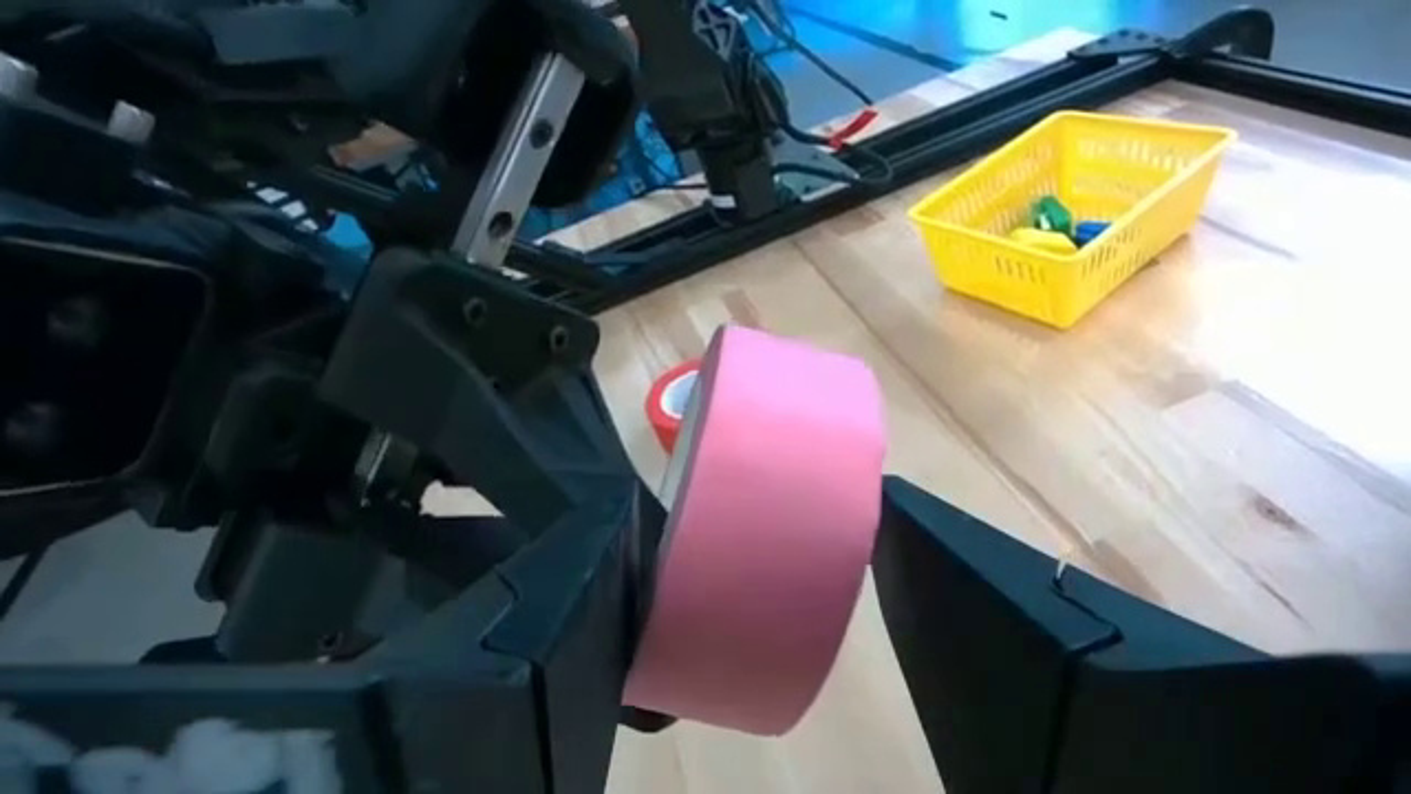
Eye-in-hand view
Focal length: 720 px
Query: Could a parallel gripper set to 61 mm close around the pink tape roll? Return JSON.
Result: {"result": true}
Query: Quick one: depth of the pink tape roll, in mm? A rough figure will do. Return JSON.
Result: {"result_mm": 91}
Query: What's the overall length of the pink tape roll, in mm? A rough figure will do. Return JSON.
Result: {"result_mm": 55}
